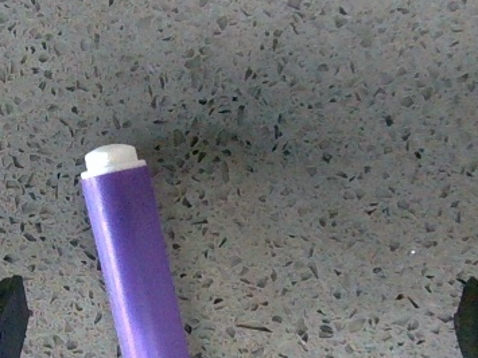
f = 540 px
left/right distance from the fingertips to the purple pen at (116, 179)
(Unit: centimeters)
left by 2.4
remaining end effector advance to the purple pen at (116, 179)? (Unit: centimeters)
2.5
